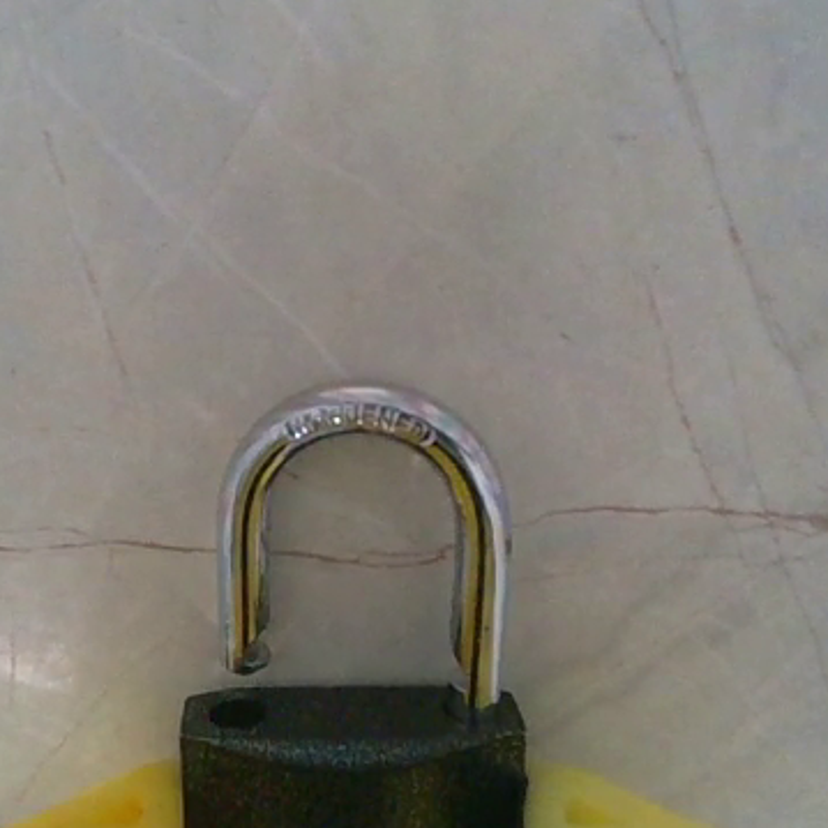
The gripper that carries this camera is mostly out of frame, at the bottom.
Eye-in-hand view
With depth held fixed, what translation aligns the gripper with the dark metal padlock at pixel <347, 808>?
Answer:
0.0 cm left, 1.1 cm up.
